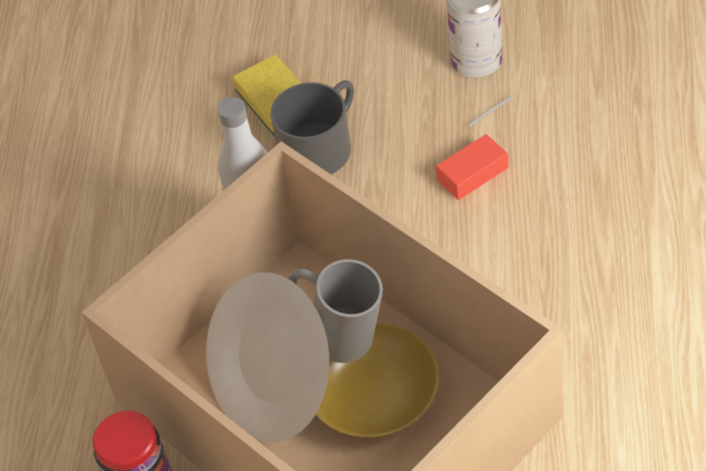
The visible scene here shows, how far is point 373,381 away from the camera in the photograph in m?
1.861

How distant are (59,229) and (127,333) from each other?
275mm

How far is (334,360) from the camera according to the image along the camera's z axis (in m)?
1.826

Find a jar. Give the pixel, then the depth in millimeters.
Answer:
(129, 444), 1696 millimeters

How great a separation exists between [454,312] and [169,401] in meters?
0.323

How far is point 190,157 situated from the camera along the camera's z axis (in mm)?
2098

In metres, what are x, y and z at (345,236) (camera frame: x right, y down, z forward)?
(-0.009, 0.001, 1.892)

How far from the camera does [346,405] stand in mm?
1846

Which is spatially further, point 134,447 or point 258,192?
point 258,192

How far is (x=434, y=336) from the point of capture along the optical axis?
1.895 metres

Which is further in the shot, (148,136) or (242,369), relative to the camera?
(148,136)

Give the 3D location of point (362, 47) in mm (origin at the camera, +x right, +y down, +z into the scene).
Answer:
(13, -245, 2186)

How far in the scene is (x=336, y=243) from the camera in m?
1.922

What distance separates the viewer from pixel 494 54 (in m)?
2.109

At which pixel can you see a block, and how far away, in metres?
(472, 166), 2.008 metres

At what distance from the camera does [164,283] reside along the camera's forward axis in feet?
5.991

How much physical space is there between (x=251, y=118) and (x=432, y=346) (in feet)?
1.396

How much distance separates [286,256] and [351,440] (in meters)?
0.267

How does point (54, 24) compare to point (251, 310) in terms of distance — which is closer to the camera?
point (251, 310)
